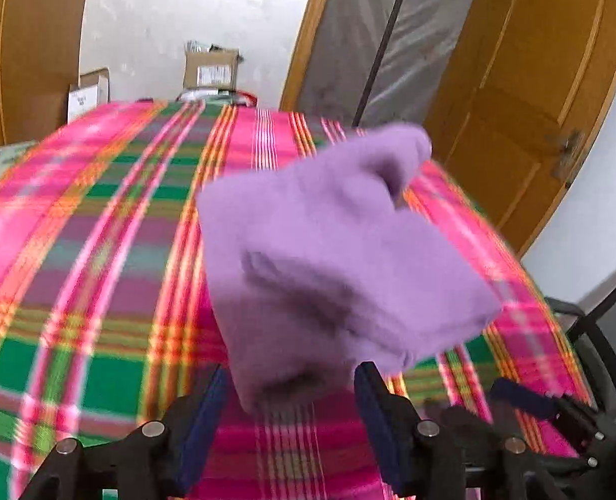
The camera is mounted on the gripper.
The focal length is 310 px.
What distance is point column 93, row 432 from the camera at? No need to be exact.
11 cm
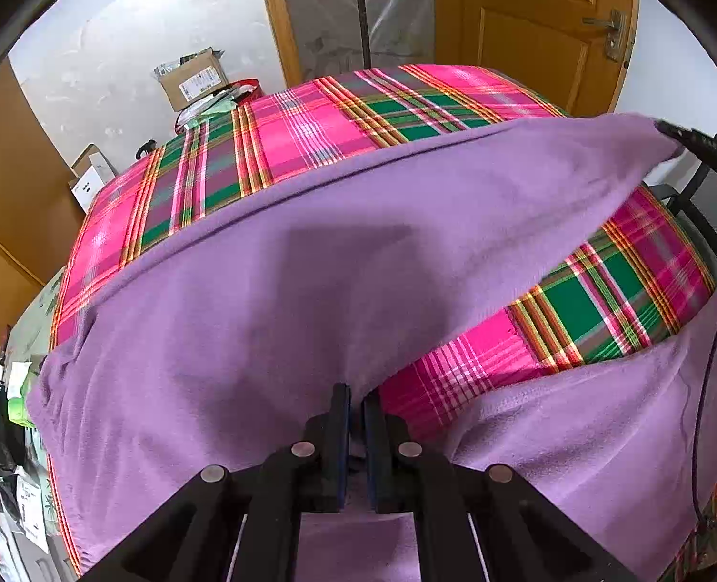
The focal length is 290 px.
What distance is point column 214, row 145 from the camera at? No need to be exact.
30 cm
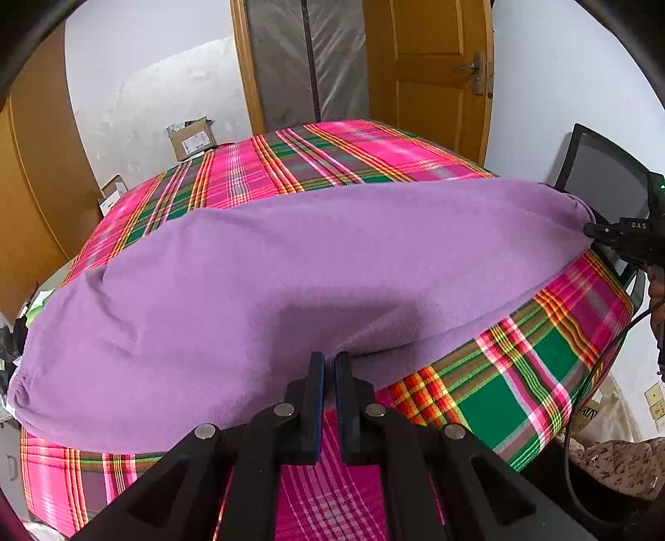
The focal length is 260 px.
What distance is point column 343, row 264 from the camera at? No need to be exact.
18 cm
